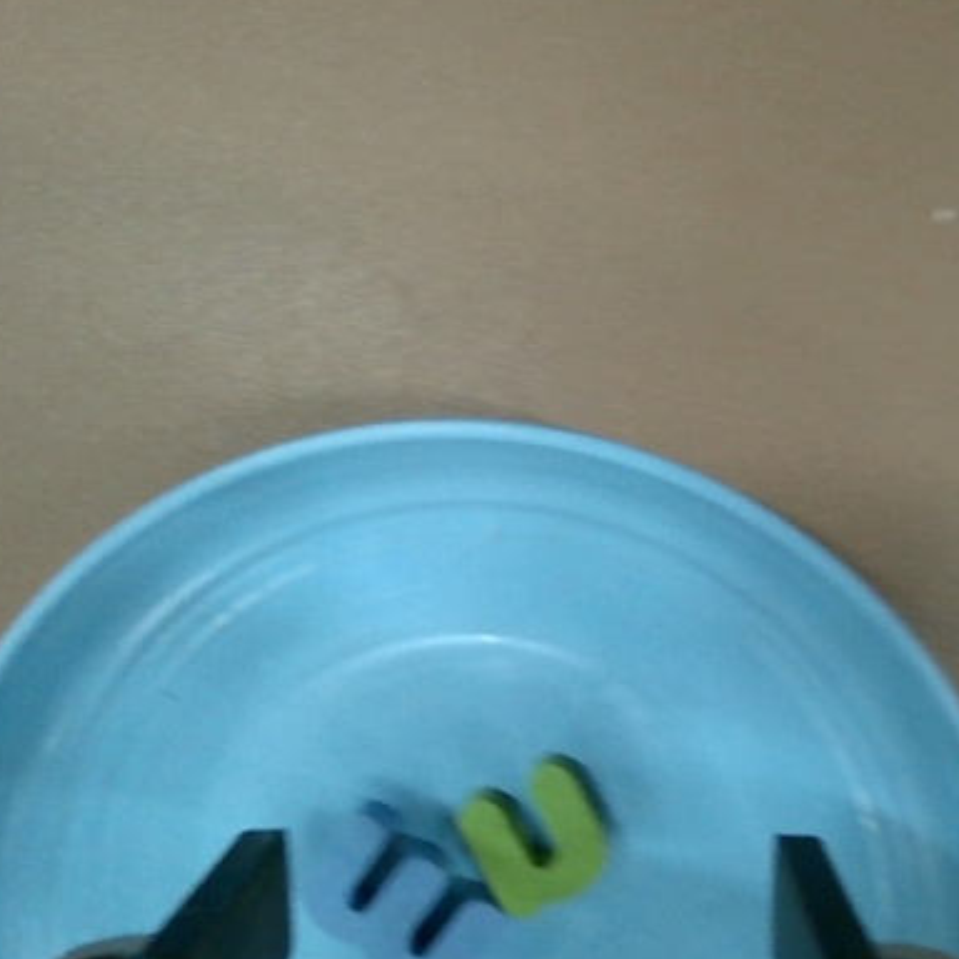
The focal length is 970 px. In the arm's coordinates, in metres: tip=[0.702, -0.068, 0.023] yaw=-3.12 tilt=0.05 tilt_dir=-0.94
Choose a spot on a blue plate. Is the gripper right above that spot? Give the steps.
Blue plate: at (111, 678)
Spot straight below the gripper: (536, 867)
Error right in the image ≈ -0.077 m
Error up in the image ≈ 0.037 m
Image right, in the arm's axes = (cos(yaw), sin(yaw)) = (cos(-3.12), sin(-3.12)) = (-1.000, -0.022)
Image up, in the arm's axes = (-sin(yaw), cos(yaw)) = (0.022, -1.000)
Move = error right × image right + error up × image up = -0.077 × (-1.000, -0.022) + 0.037 × (0.022, -1.000) = (0.078, -0.035) m
New position = tip + move = (0.702, -0.068) + (0.078, -0.035) = (0.780, -0.103) m
Length of the move = √(0.078² + (-0.035)²) = 0.085 m
Lined up (within 0.02 m)? 0.085 ≥ 0.02, so no
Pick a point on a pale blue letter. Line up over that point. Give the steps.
Pale blue letter: at (388, 885)
Spot straight below the gripper: (536, 867)
Error right in the image ≈ -0.028 m
Error up in the image ≈ -0.004 m
Image right, in the arm's axes = (cos(yaw), sin(yaw)) = (cos(-3.12), sin(-3.12)) = (-1.000, -0.022)
Image up, in the arm's axes = (-sin(yaw), cos(yaw)) = (0.022, -1.000)
Move = error right × image right + error up × image up = -0.028 × (-1.000, -0.022) + (-0.004) × (0.022, -1.000) = (0.028, 0.005) m
New position = tip + move = (0.702, -0.068) + (0.028, 0.005) = (0.730, -0.063) m
Length of the move = √(0.028² + 0.005²) = 0.028 m
Lined up already (within 0.02 m)? 0.028 ≥ 0.02, so no
